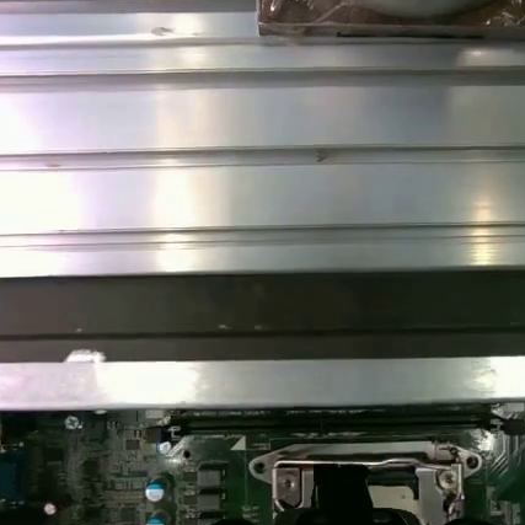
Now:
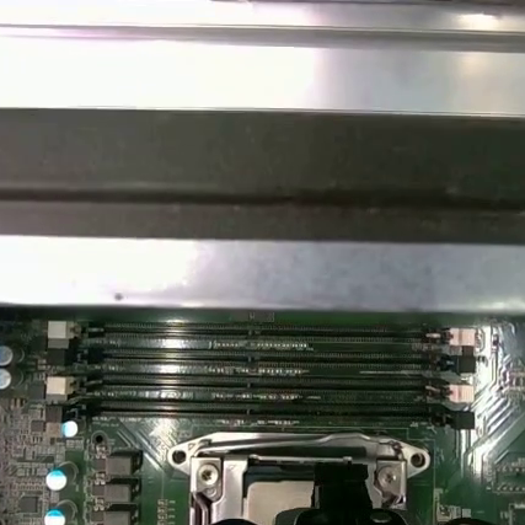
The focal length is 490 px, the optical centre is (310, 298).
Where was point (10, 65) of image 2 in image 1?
[79, 112]
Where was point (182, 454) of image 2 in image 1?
[262, 465]
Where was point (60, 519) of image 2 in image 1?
out of view
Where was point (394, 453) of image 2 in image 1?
[451, 456]
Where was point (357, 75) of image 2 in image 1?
[399, 111]
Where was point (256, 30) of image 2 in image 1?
[305, 71]
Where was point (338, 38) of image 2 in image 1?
[381, 77]
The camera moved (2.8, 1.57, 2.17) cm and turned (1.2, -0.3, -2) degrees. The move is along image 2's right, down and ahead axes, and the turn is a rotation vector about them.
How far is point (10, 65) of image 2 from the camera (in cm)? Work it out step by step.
Match in image 1: (79, 112)
Lens distortion: small
With the camera's turn undone = (79, 112) rotated by (-1.2, 0.3, 2) degrees = (90, 116)
Parallax in x = 90 − 10 = 80 px
Pixels from centre = 90 − 310 = -220 px
Depth = (focal length × move right − pixels from centre × move ahead) ÷ parallax = (490 × 2.8 − (-220) × 2.17) ÷ 80 = (1372 − (-477.4)) ÷ 80 = 1849.4 ÷ 80 = 23.1 cm
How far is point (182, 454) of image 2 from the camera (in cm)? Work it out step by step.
Match in image 1: (262, 465)
Lens distortion: small
With the camera's turn undone = (262, 465) rotated by (-1.2, 0.3, 2) degrees = (258, 475)
Parallax in x = 258 − 182 = 76 px
Pixels from centre = 258 − 310 = -52 px
Depth = (focal length × move right − pixels from centre × move ahead) ÷ parallax = (490 × 2.8 − (-52) × 2.17) ÷ 76 = (1372 − (-112.84)) ÷ 76 = 1484.84 ÷ 76 = 19.5 cm
